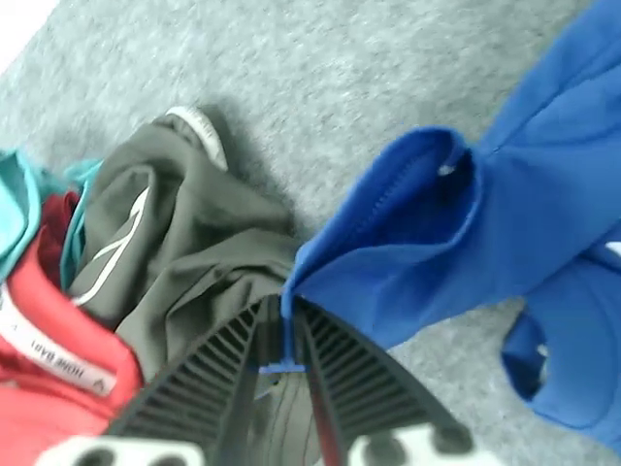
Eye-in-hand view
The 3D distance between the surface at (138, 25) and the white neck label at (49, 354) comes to 8.0 inches.
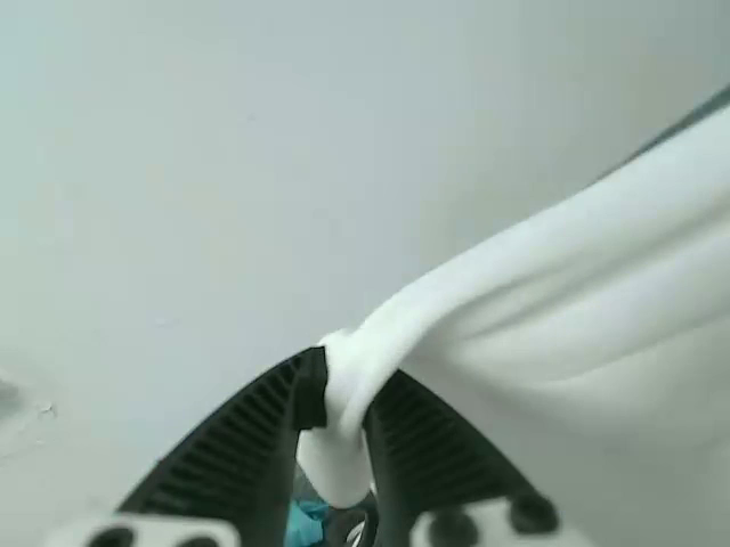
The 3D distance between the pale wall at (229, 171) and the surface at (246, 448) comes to 17.2 inches.
